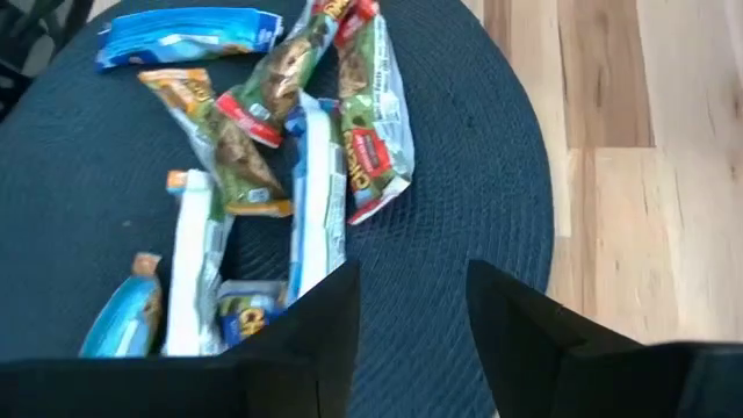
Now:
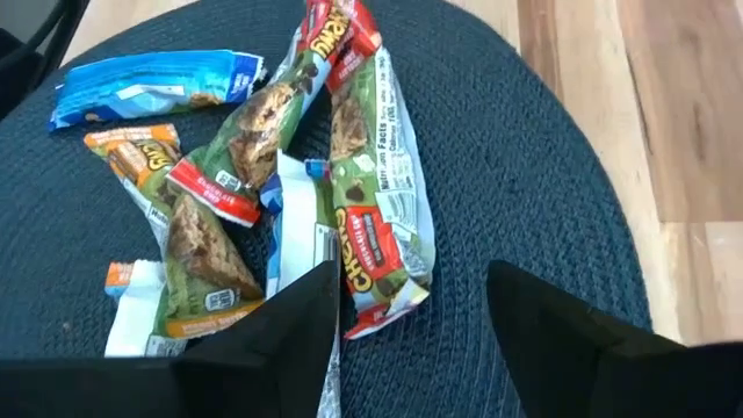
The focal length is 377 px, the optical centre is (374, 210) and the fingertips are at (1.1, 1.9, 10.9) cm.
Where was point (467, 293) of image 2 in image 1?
[435, 194]
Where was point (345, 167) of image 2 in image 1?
[351, 102]
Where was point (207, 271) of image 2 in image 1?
[249, 174]
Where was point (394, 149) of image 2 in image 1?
[386, 91]
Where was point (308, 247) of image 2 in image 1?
[324, 158]
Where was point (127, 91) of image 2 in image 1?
[168, 38]
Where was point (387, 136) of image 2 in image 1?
[381, 81]
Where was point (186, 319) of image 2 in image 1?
[235, 206]
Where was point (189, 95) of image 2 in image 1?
[223, 45]
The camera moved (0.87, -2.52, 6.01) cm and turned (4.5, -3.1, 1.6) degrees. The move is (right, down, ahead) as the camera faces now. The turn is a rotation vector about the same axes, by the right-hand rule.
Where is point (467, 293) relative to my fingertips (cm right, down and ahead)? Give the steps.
In image 1: (435, 194)
Lens distortion: small
With the camera's turn undone = (435, 194) rotated by (-4.5, 3.1, -1.6) degrees = (456, 222)
Disparity in y = 222 − 293 = -71 px
Pixels from centre = 222 − 210 = 12 px
Depth = (focal length × move down − pixels from centre × move ahead) ÷ disparity = (377 × (-2.52) − 12 × 6.01) ÷ (-71) = (-950.04 − 72.12) ÷ (-71) = -1022.16 ÷ (-71) = 14.4 cm
Right of the camera = (x − centre x) × depth ÷ focal length = (467 − 374) × 14.4 ÷ 377 = 3.6 cm
Down from the camera = (y − centre y) × depth ÷ focal length = (293 − 210) × 14.4 ÷ 377 = 3.2 cm
From the fingertips = (right, down, depth) − fingertips = (3.6, 3.2, 14.4) − (1.1, 1.9, 10.9) = (2.5, 1.3, 3.5) cm
Would the fingertips close on that exact spot? no
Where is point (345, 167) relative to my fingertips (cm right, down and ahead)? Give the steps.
In image 1: (351, 102)
Lens distortion: small
With the camera's turn undone = (351, 102) rotated by (-4.5, 3.1, -1.6) degrees = (369, 134)
Disparity in y = 134 − 167 = -33 px
Pixels from centre = 134 − 210 = -76 px
Depth = (focal length × move down − pixels from centre × move ahead) ÷ disparity = (377 × (-2.52) − (-76) × 6.01) ÷ (-33) = (-950.04 − (-456.76)) ÷ (-33) = -493.28 ÷ (-33) = 14.9 cm
Right of the camera = (x − centre x) × depth ÷ focal length = (345 − 374) × 14.9 ÷ 377 = -1.1 cm
Down from the camera = (y − centre y) × depth ÷ focal length = (167 − 210) × 14.9 ÷ 377 = -1.7 cm
From the fingertips = (right, down, depth) − fingertips = (-1.1, -1.7, 14.9) − (1.1, 1.9, 10.9) = (-2.2, -3.6, 4.0) cm
Would the fingertips close on that exact spot? no
